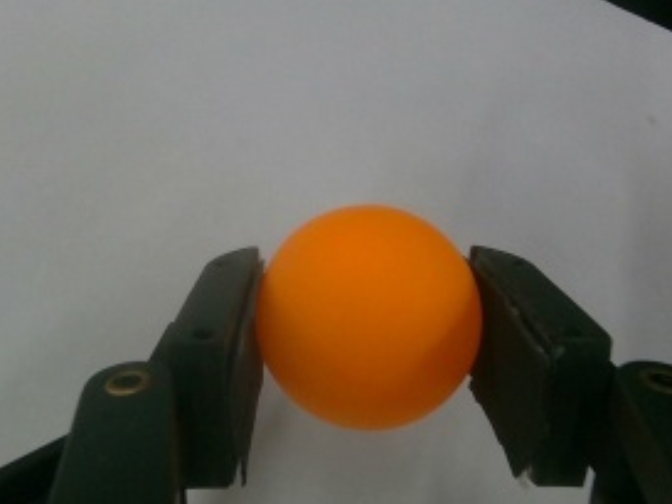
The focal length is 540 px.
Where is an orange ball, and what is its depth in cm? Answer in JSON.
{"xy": [368, 315], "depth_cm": 7.1}
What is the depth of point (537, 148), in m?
0.21
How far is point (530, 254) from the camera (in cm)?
18.5
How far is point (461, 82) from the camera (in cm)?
22.5
